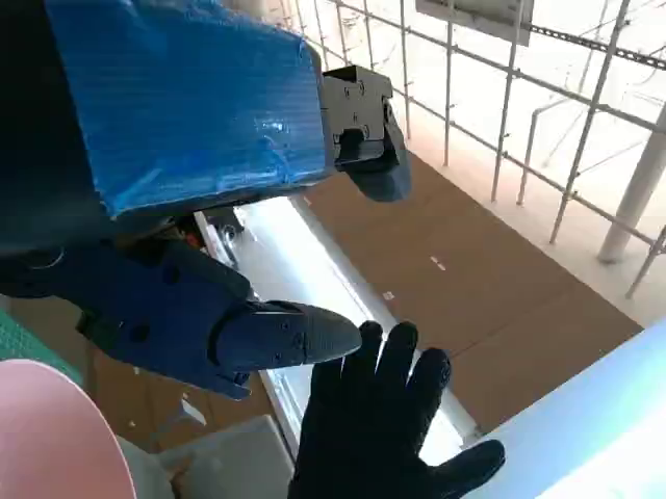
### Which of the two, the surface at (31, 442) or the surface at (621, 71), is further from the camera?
Between the surface at (31, 442) and the surface at (621, 71), the one lying at greater depth is the surface at (621, 71).

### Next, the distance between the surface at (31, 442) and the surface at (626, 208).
The vector from the surface at (31, 442) to the surface at (626, 208) has a length of 273 centimetres.

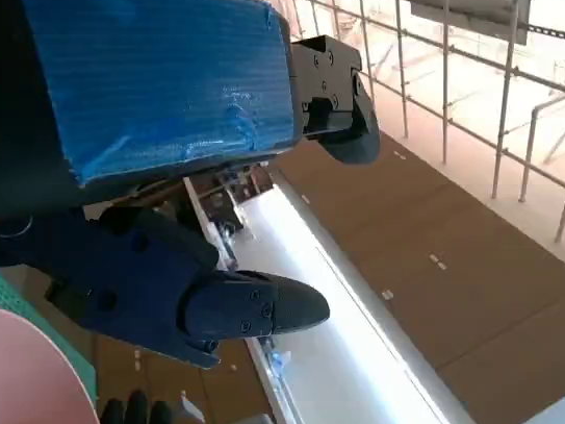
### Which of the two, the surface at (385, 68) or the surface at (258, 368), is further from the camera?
Between the surface at (385, 68) and the surface at (258, 368), the one lying at greater depth is the surface at (385, 68).

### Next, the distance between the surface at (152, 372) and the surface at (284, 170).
The vector from the surface at (152, 372) to the surface at (284, 170) has a length of 180 centimetres.

